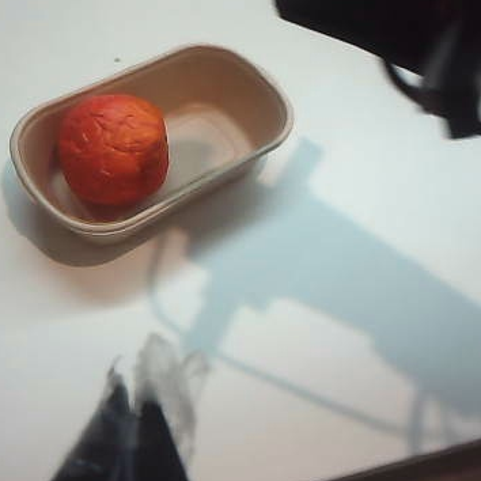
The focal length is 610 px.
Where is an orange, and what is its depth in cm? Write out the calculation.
Location: (114, 133)
Opposite edges: (113, 95), (113, 204)
Size in the image = 204 - 95 = 109 px
Physical size ≈ 6.9 cm
Depth = focal length × physical size / size in the image = 610 × 6.9 / 109 = 38.6 cm
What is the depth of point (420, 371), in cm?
37.3
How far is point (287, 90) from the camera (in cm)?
51.0
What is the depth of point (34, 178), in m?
0.39
